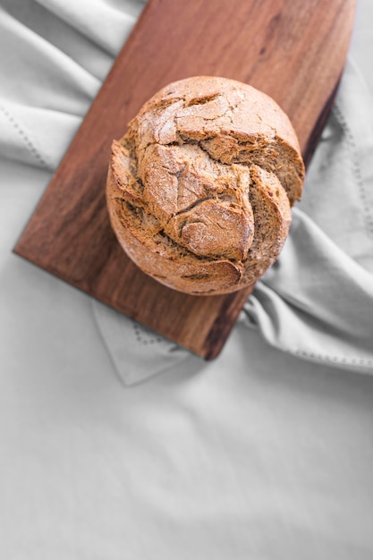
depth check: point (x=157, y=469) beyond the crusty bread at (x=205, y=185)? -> Yes
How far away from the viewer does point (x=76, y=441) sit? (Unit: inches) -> ~33.8 inches
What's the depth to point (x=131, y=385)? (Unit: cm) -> ~84.7 centimeters
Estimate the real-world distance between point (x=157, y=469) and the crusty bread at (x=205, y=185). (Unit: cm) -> ~36.1 centimeters
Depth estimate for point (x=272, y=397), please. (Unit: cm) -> ~87.2 centimeters
